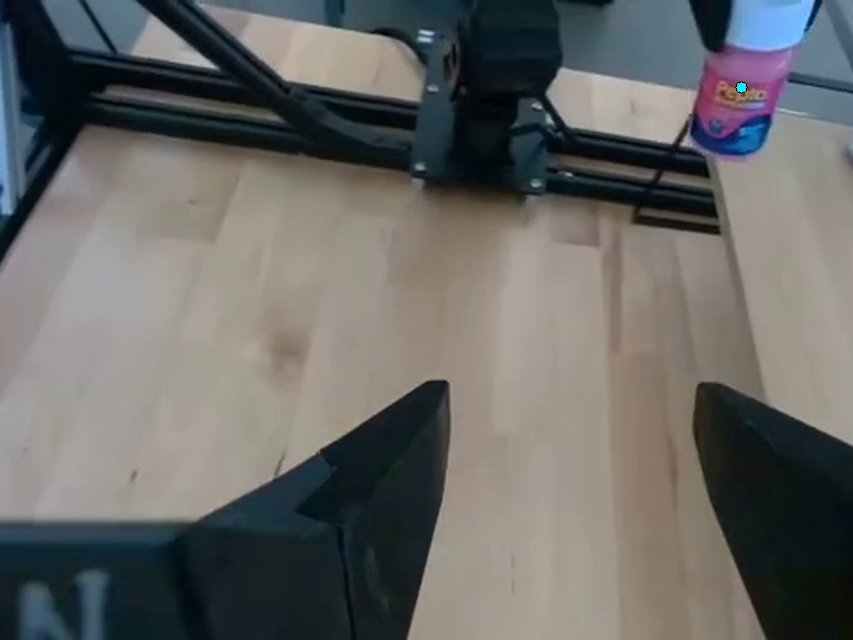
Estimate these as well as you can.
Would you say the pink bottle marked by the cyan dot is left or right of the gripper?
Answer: right
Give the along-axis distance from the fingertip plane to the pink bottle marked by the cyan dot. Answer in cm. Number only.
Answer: 18.5
